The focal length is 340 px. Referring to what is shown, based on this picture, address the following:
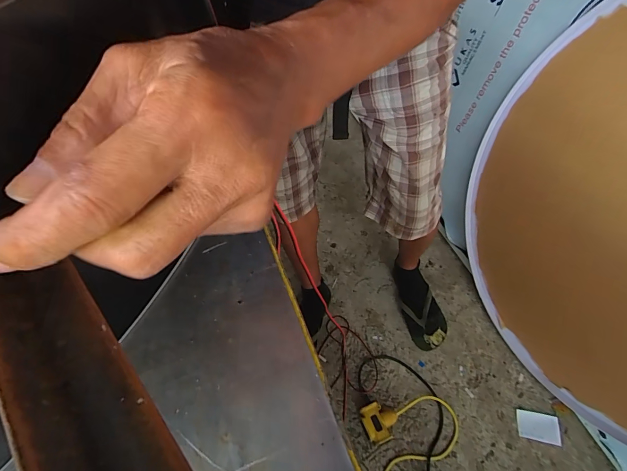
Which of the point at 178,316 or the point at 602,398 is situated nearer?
the point at 178,316

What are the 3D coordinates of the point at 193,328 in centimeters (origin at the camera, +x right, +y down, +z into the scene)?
(-7.2, 5.6, 20.6)

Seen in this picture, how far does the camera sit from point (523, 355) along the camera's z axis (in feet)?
2.911

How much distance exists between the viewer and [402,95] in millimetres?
469

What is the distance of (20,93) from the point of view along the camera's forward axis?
14.1cm

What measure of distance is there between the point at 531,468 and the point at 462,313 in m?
0.377

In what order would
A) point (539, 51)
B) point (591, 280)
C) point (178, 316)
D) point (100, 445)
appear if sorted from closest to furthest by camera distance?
point (100, 445) → point (178, 316) → point (539, 51) → point (591, 280)

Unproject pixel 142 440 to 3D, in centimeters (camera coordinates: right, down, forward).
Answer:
(-4.9, 5.9, 9.9)

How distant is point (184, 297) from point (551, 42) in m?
0.934

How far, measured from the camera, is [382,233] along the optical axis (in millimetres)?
1090

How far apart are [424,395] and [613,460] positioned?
0.409 metres

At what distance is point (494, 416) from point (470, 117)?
2.535 ft

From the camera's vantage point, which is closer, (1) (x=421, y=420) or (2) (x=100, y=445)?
(2) (x=100, y=445)

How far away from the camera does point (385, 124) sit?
20.24 inches

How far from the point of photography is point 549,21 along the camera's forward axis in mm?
758

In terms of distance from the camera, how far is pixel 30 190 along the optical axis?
11.9 cm

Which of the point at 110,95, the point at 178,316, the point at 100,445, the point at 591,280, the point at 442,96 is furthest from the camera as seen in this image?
the point at 591,280

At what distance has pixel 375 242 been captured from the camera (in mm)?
1096

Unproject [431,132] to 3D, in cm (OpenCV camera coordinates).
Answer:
(17.5, -15.4, 51.2)

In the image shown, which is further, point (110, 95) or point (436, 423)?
point (436, 423)

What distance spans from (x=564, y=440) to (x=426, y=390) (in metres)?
0.319

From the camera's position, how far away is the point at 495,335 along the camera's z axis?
3.083 feet

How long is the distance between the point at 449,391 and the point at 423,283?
288 mm
